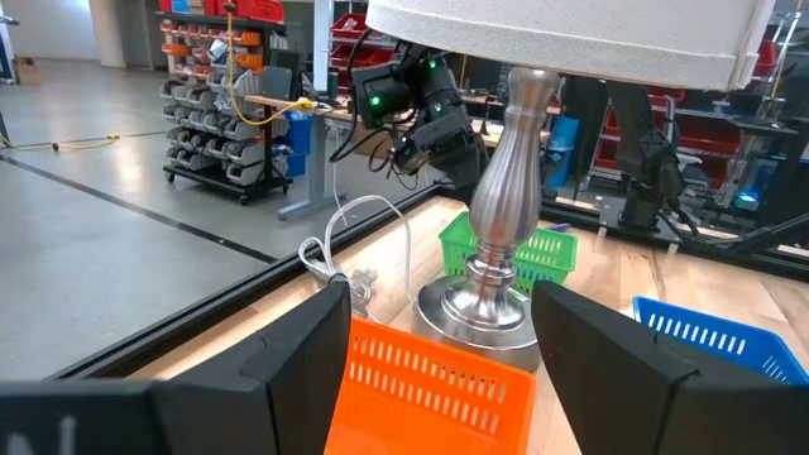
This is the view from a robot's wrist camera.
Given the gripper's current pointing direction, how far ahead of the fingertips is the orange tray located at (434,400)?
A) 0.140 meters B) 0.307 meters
A)
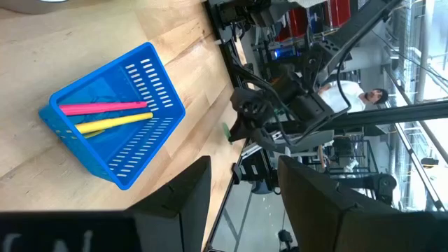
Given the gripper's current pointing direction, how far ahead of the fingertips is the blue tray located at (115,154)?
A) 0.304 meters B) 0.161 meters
B)
